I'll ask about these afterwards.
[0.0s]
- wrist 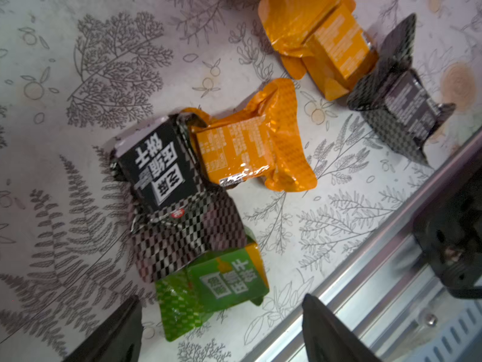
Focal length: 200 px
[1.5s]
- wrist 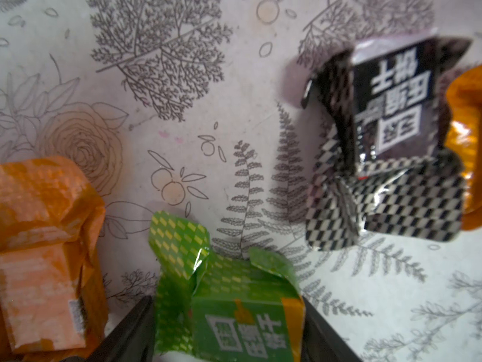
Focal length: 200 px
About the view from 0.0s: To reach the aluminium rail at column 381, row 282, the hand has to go right.
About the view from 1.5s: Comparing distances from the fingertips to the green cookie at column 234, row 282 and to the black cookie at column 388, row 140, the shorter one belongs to the green cookie.
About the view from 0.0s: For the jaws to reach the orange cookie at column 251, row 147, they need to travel 0.014m to the right, 0.056m up and 0.047m forward.
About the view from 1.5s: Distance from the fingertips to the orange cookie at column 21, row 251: 0.084m.
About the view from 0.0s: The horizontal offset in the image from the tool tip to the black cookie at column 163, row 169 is 0.031m to the left.
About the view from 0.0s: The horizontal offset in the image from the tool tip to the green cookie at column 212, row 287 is 0.007m to the left.
